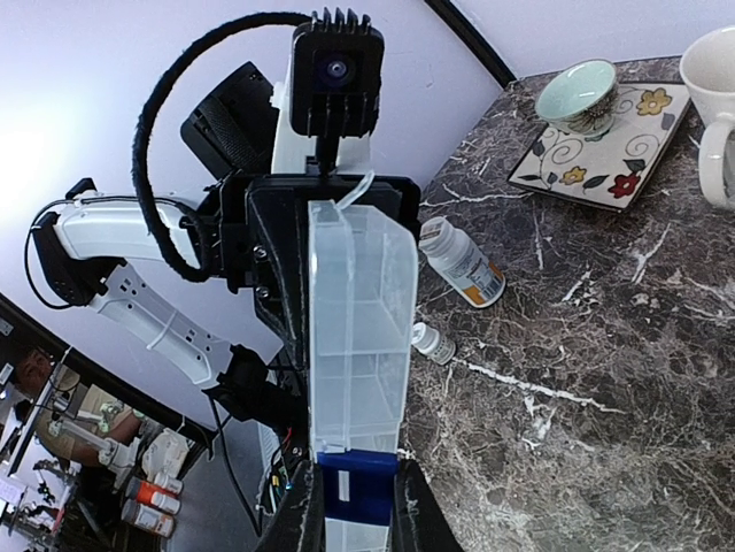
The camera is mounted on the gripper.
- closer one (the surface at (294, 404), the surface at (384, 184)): The surface at (384, 184)
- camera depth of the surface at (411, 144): 74.0 cm
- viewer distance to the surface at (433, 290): 51.0 cm
